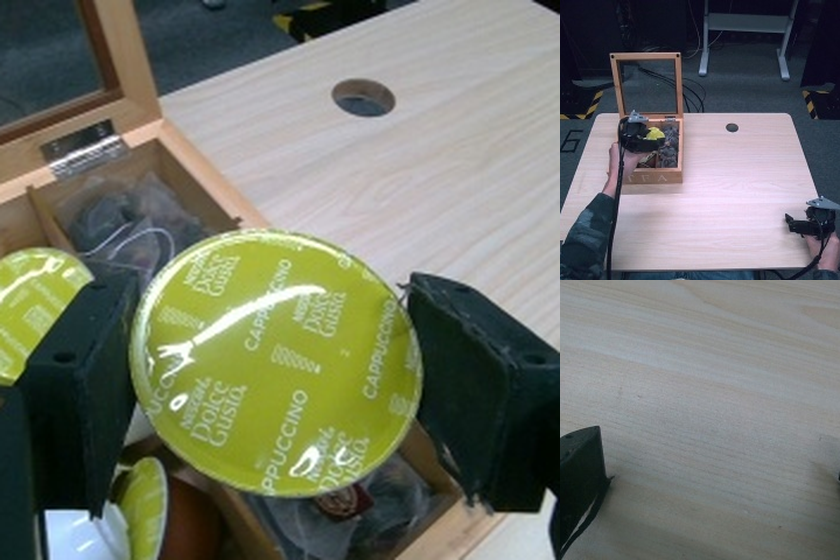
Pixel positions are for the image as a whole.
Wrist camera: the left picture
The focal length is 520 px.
**How far back from the lens is the yellow-green coffee capsule at pixel column 275, row 361?**
The depth is 0.080 metres.

**To grasp the yellow-green coffee capsule at pixel column 275, row 361, what opening width is needed?**
Around 0.046 metres across.

